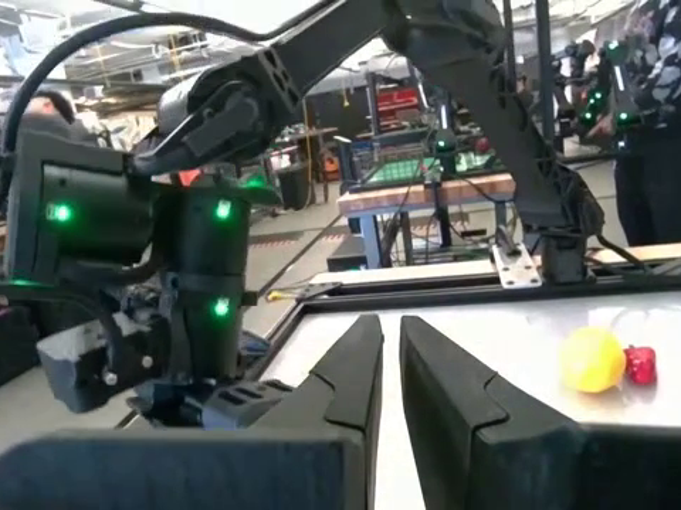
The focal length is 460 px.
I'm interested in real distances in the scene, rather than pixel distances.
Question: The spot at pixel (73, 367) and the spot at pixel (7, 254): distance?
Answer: The distance is about 0.069 m.

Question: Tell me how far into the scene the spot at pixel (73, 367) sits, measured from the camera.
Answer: Close to 0.220 m.

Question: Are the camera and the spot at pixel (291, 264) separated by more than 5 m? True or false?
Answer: false

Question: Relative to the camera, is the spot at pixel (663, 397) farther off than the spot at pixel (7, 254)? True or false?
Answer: true

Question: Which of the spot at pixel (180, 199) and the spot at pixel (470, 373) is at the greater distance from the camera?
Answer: the spot at pixel (180, 199)

